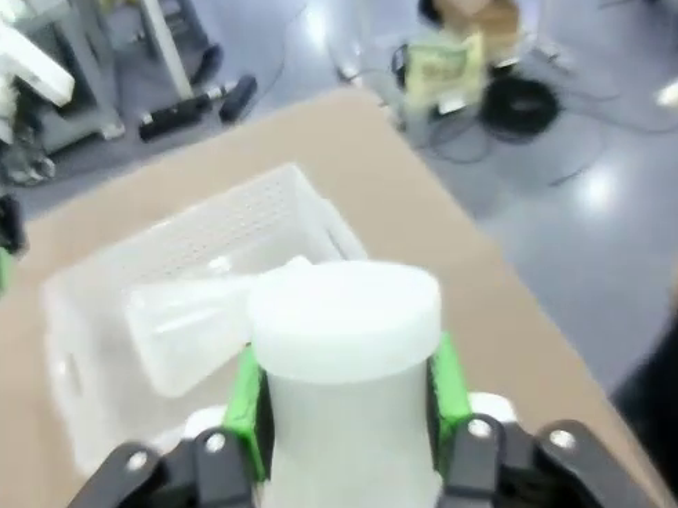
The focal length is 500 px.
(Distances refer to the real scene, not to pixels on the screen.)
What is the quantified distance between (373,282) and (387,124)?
1.738 ft

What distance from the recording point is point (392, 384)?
125 millimetres

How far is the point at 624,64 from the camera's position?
214.7 cm

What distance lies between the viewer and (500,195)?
1.710 metres

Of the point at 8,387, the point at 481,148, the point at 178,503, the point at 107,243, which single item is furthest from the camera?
the point at 481,148

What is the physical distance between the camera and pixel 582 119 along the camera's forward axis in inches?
75.43

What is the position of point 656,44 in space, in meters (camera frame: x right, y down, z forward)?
(1.784, -1.179, 2.248)

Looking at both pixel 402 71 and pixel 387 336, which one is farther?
pixel 402 71

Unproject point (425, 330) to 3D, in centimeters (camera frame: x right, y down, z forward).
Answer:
(2.3, 2.0, 13.0)

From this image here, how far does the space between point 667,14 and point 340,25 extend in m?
2.122

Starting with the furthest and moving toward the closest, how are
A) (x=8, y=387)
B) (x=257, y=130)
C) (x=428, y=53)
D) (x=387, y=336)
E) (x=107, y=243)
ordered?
(x=428, y=53), (x=257, y=130), (x=107, y=243), (x=8, y=387), (x=387, y=336)

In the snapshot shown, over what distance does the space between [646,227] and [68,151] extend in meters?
2.520

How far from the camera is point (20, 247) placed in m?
0.346

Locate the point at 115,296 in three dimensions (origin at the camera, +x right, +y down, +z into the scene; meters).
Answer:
(-0.239, 0.045, 0.500)

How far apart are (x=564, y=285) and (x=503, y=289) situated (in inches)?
45.07

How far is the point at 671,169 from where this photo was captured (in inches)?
67.97

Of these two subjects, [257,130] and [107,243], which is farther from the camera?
[257,130]

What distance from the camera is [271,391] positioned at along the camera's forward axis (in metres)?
0.133

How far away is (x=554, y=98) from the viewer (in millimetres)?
1929

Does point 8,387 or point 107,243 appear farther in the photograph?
point 107,243

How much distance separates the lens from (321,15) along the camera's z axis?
2.610m

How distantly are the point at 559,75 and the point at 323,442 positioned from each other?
7.866 feet

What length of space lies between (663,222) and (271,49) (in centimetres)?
201.8
